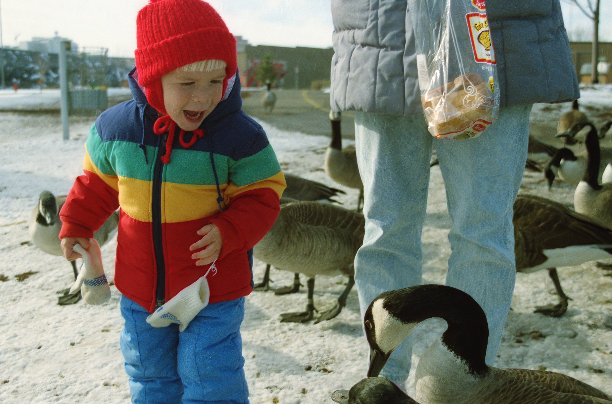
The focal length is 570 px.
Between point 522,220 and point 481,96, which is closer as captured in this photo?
point 481,96

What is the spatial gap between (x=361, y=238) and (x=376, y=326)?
1.92 meters

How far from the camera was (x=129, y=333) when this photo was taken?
6.91 feet

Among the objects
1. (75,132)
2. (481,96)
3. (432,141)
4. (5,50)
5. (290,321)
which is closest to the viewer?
(481,96)

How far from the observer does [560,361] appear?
9.49 ft

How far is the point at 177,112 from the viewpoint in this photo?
1.93 meters

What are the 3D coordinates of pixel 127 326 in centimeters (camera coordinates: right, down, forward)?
(-66, 46, 212)

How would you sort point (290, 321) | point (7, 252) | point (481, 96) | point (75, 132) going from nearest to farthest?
point (481, 96) → point (290, 321) → point (7, 252) → point (75, 132)

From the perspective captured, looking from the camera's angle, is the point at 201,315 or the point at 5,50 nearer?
the point at 201,315

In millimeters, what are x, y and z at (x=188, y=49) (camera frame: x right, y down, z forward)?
(-375, -485, 1867)

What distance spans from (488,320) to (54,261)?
3577 millimetres

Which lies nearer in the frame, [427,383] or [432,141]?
[427,383]

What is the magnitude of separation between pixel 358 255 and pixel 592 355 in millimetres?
1551

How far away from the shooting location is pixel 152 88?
6.43 ft

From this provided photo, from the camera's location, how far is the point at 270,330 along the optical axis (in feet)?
11.2

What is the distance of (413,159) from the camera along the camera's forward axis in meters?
2.27

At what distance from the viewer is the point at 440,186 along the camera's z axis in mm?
6892

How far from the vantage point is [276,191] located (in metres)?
2.10

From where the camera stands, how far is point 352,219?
3900 mm

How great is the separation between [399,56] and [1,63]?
4866 mm

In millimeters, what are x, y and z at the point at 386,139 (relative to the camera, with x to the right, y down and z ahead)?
(319, -246, 2255)

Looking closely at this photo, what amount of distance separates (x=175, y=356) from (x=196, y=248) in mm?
502

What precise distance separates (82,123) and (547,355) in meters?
9.11
